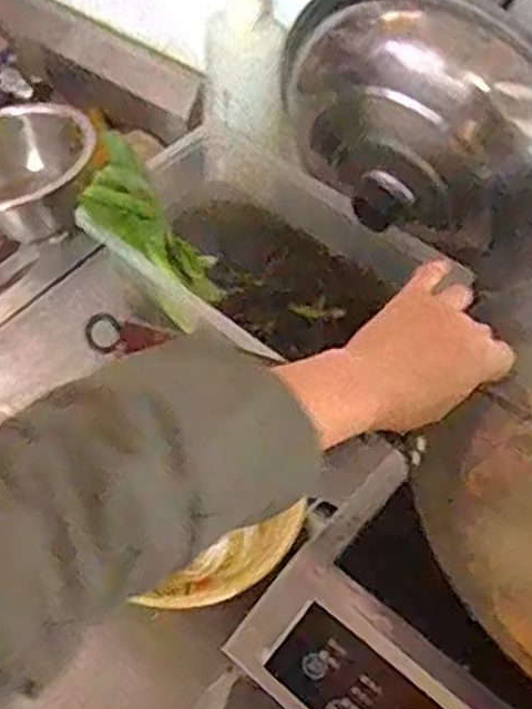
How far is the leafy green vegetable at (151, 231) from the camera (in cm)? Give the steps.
Endpoints: (101, 136), (222, 299)
Real size ≈ 20.1 cm
Size in the image = √((222 − 101)² + (299 − 136)²) = 203 px
Focal length ≈ 820 px
Depth = focal length × real size / size in the image = 820 × 20.1 / 203 = 81.2 cm
